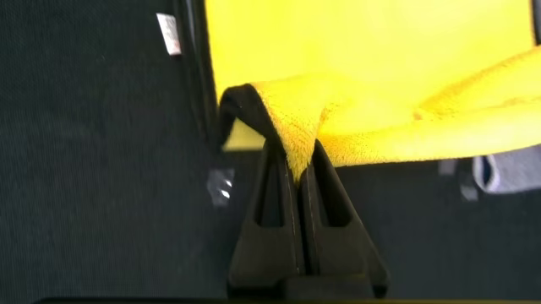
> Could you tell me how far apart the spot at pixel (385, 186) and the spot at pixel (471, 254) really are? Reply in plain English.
About 12.1 cm apart.
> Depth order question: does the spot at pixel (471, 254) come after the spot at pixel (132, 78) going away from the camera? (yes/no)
yes
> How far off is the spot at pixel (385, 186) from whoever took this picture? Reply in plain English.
23.3 cm, roughly.
